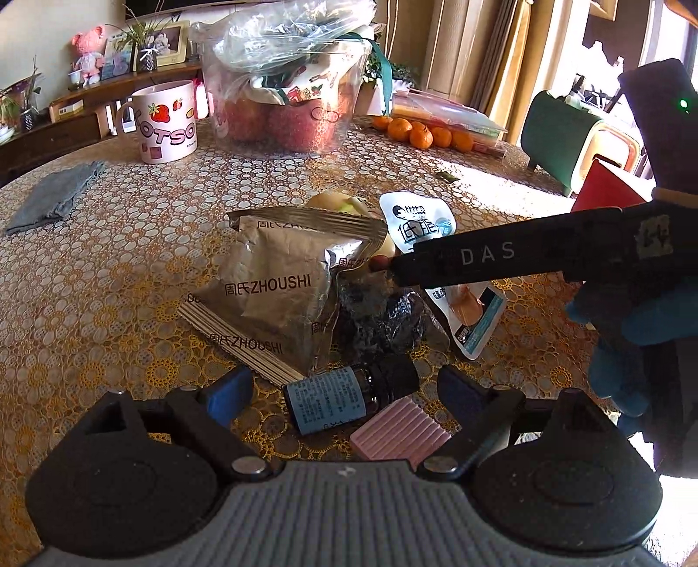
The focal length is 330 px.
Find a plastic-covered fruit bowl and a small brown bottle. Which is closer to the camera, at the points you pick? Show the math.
Plastic-covered fruit bowl: at (289, 105), depth ≈ 32.0 cm
Small brown bottle: at (349, 399), depth ≈ 13.5 cm
Comparison: 13.5 < 32.0
Answer: small brown bottle
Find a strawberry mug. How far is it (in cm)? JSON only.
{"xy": [166, 124], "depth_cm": 30.4}
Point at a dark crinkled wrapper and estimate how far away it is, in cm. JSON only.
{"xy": [384, 319], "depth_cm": 17.1}
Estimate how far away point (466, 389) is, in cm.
10.7
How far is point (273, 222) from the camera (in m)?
0.174
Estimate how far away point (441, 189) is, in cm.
34.5
